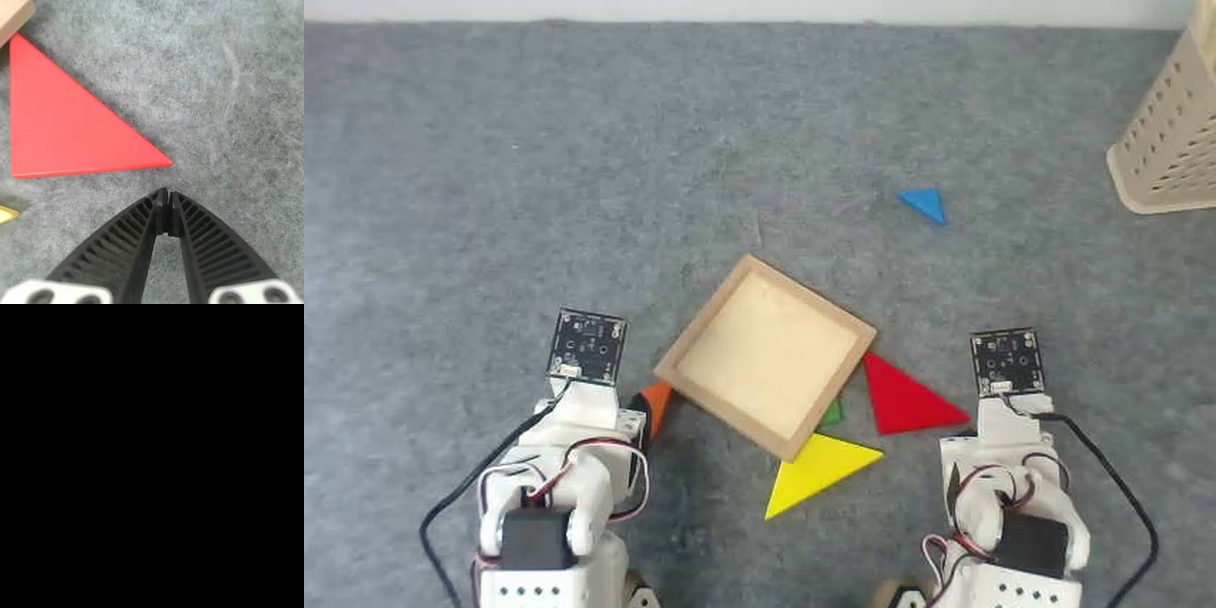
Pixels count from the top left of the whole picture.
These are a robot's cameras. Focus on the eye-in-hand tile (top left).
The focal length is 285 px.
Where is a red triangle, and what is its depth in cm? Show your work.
Position in the image: (60, 129)
Edges: (27, 178), (94, 97)
Apparent span = sqrt((94 - 27)**2 + (178 - 97)**2) = 105 px
Physical span ~ 4.5 cm
Depth = focal length * physical span / apparent span = 285 * 4.5 / 105 = 12.2 cm
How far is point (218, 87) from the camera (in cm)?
14.6
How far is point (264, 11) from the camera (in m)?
0.153
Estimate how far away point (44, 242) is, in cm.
12.8
